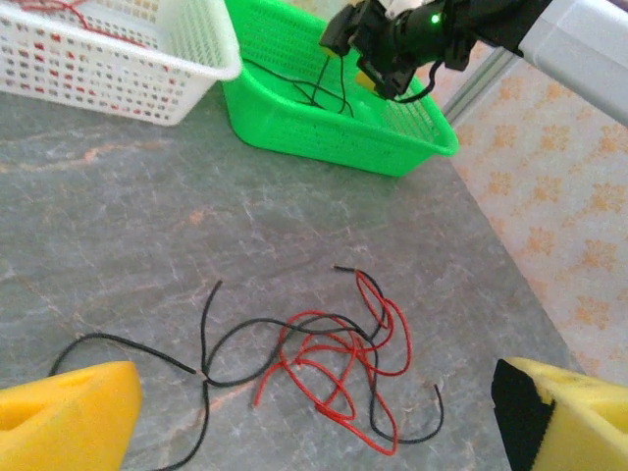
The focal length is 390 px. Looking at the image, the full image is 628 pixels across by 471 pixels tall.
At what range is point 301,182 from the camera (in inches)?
19.80

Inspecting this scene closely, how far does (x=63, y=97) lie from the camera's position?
1.194 ft

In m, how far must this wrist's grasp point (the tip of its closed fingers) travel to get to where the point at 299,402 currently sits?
0.25

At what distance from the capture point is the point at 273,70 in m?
0.63

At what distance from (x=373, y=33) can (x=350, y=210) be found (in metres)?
0.21

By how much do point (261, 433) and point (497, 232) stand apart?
0.65 meters

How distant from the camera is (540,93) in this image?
0.72 metres

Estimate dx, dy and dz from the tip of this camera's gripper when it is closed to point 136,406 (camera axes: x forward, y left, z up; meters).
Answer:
(0.001, 0.044, -0.008)

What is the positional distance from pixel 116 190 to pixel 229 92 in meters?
0.20

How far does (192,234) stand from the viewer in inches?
14.57

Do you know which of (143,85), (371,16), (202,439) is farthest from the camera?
(371,16)

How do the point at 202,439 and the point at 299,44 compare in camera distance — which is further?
the point at 299,44

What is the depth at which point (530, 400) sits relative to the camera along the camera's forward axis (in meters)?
0.08

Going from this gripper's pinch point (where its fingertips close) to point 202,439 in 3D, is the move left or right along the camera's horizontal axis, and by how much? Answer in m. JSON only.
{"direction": "left", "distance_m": 0.076}

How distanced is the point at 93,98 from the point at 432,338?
442 mm

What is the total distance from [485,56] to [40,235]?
32.05 inches

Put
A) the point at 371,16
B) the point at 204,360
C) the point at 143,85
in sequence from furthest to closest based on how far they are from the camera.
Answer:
1. the point at 371,16
2. the point at 143,85
3. the point at 204,360

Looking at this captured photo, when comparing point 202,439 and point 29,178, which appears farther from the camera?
point 29,178

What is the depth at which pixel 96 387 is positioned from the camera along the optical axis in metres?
0.08

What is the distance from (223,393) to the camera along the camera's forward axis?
296 mm

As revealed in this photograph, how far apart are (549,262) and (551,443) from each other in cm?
72.4

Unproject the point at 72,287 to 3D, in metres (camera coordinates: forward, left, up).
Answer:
(0.287, 0.178, -0.038)

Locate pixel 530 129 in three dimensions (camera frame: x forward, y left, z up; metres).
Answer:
(0.727, -0.420, 0.204)

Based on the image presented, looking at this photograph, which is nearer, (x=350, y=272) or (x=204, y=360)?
(x=204, y=360)

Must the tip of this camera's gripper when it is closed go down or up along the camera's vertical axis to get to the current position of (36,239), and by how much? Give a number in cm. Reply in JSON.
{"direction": "up", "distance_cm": 3.2}

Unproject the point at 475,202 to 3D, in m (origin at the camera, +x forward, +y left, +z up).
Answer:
(0.738, -0.319, 0.065)

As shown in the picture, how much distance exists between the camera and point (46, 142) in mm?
348
